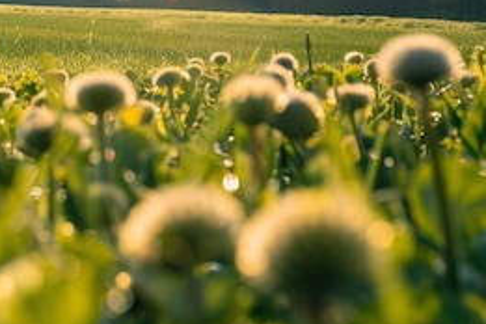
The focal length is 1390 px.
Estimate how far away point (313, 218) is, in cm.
39.4
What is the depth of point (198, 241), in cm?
42.6
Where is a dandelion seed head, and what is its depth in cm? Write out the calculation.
Location: (310, 246)
Edges: (237, 250), (377, 244)
Apparent size = sqrt((377 - 237)**2 + (250 - 244)**2) = 140 px
Actual size ~ 3.9 cm
Distance = focal length * actual size / apparent size = 1390 * 3.9 / 140 = 38.7 cm
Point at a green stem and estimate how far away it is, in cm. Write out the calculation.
Location: (440, 194)
Edges: (423, 94), (457, 289)
Apparent size = sqrt((457 - 423)**2 + (289 - 94)**2) = 198 px
Actual size ~ 7.6 cm
Distance = focal length * actual size / apparent size = 1390 * 7.6 / 198 = 53.4 cm
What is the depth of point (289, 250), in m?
0.391
